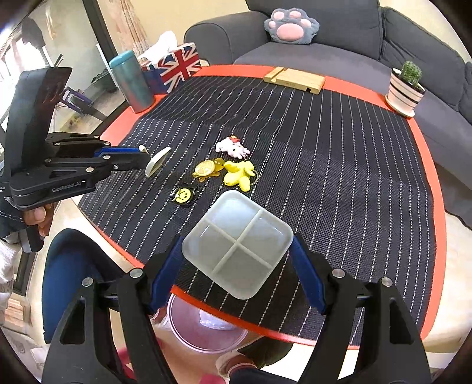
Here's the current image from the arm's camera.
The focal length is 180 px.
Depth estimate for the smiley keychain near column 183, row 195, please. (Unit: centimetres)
21.0 cm
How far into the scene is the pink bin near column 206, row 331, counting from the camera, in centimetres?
44.5 cm
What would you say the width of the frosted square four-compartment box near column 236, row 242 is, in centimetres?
5.7 cm
